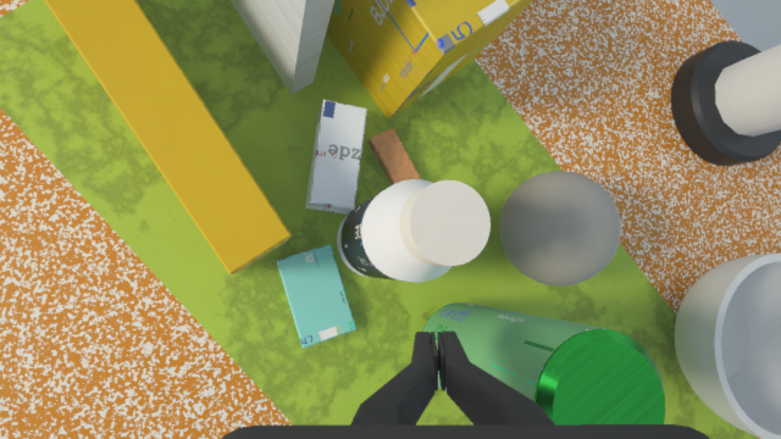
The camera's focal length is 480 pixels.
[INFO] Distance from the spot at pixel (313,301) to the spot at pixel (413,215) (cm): 12.3
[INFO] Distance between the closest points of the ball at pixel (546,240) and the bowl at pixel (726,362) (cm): 6.9
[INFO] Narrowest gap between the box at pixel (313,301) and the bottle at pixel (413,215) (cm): 0.4
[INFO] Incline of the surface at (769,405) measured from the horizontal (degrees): 64
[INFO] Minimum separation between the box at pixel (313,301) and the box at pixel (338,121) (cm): 1.9
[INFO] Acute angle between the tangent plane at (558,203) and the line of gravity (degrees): 53
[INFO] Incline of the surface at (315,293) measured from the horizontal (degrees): 0
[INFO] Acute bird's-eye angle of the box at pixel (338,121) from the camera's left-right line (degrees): 83
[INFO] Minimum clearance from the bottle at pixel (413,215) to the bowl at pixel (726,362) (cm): 17.3
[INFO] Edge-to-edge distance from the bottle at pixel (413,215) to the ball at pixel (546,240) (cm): 4.7
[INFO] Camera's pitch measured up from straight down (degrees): 16
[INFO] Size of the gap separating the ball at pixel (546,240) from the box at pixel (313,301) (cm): 9.5
